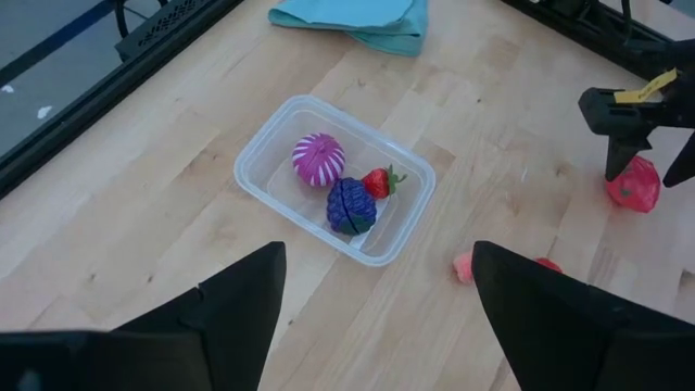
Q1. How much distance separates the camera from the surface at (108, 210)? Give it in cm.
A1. 34.9 centimetres

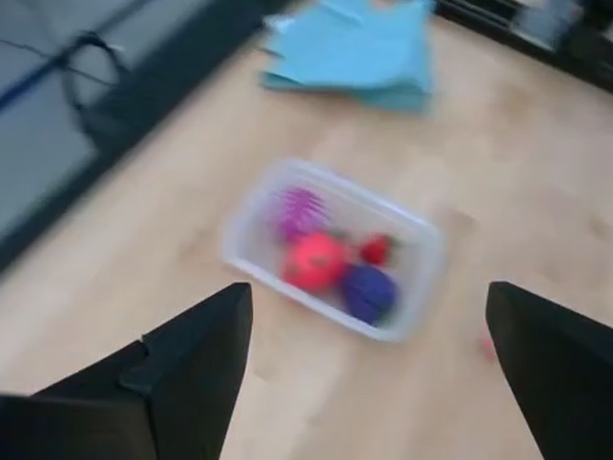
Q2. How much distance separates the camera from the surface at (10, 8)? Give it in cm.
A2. 188.1 centimetres

